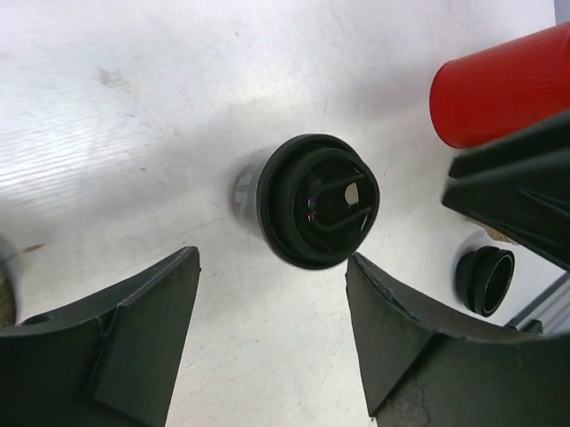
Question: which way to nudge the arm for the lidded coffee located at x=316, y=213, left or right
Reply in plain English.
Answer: To reach the lidded coffee located at x=316, y=213, the hand has to go right.

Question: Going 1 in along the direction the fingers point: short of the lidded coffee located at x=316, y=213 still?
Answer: Yes.

